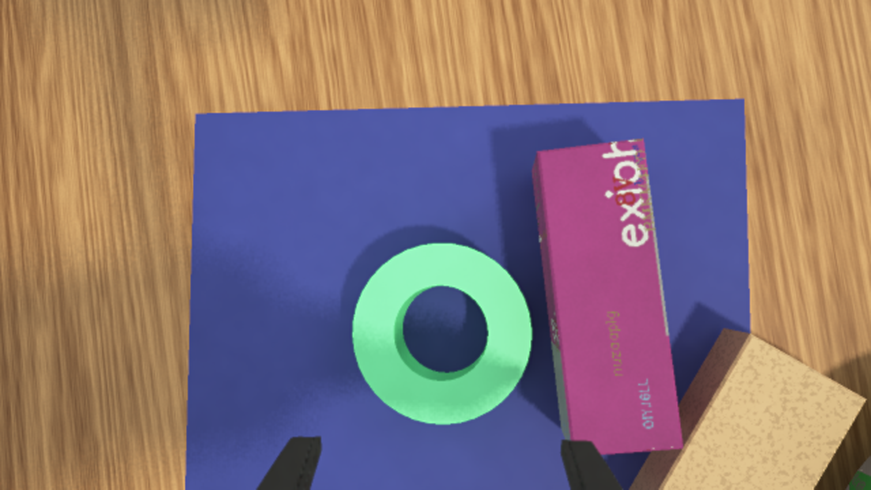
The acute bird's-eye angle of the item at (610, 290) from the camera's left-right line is 84°.
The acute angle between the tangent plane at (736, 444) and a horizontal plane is 0°.
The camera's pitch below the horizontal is 83°.
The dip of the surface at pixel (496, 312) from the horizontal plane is 0°.
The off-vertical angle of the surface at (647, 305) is 90°.
